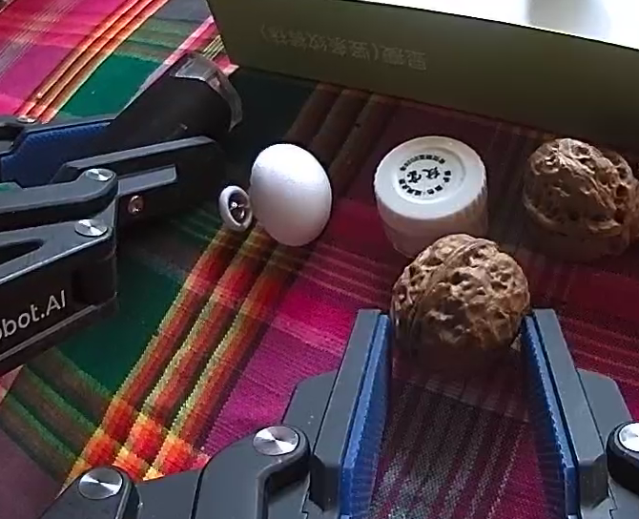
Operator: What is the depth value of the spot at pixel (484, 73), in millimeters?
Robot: 146 millimeters
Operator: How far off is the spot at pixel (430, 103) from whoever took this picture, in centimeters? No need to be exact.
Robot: 17 centimeters
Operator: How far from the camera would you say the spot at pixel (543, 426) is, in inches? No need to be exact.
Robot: 4 inches
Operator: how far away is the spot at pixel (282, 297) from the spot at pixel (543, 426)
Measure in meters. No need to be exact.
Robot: 0.08 meters
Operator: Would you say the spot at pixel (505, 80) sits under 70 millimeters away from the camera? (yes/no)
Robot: no
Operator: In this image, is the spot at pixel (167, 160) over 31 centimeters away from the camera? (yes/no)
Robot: no
